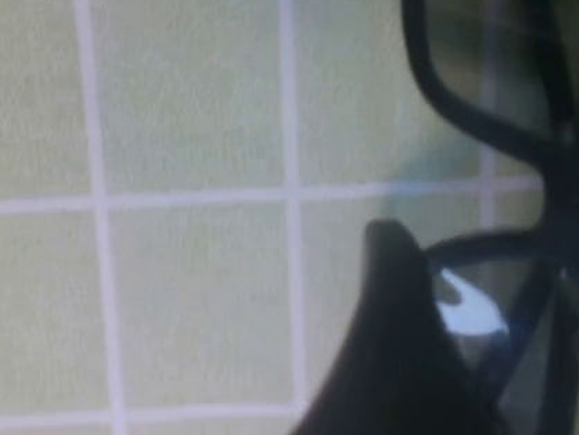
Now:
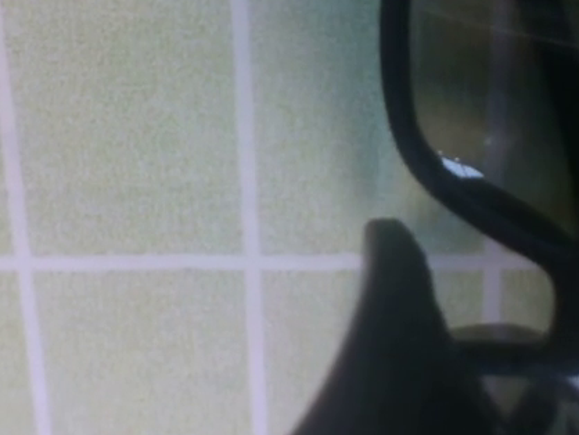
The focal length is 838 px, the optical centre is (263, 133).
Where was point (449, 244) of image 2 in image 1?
[452, 172]
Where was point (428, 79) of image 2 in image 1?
[437, 33]
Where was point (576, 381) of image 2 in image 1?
[562, 275]
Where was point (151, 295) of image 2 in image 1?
[208, 226]
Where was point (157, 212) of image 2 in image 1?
[214, 153]
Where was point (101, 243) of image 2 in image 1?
[167, 181]
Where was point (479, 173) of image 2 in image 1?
[477, 104]
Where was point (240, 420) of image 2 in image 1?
[282, 334]
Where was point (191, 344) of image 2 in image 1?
[242, 267]
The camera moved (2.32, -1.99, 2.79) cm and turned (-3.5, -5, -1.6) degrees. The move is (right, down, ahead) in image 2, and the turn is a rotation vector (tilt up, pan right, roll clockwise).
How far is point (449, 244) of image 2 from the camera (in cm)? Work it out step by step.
Match in image 1: (452, 172)
Lens distortion: small
Corrected for the turn = (452, 172) rotated by (3.5, 5, 1.6) degrees = (530, 127)
Parallax in y = 127 - 244 = -117 px
Pixels from centre = 127 - 133 = -6 px
Depth = (focal length * move down - pixels from centre * move ahead) / parallax = (838 * (-1.99) - (-6) * 2.79) / (-117) = (-1667.62 - (-16.74)) / (-117) = -1650.88 / (-117) = 14.1 cm
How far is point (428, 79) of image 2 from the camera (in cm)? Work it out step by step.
Match in image 1: (437, 33)
Lens distortion: small
Corrected for the turn = (437, 33) rotated by (3.5, 5, 1.6) degrees = (520, -16)
Parallax in y = -16 - 79 = -95 px
Pixels from centre = -16 - 133 = -149 px
Depth = (focal length * move down - pixels from centre * move ahead) / parallax = (838 * (-1.99) - (-149) * 2.79) / (-95) = (-1667.62 - (-415.71)) / (-95) = -1251.91 / (-95) = 13.2 cm
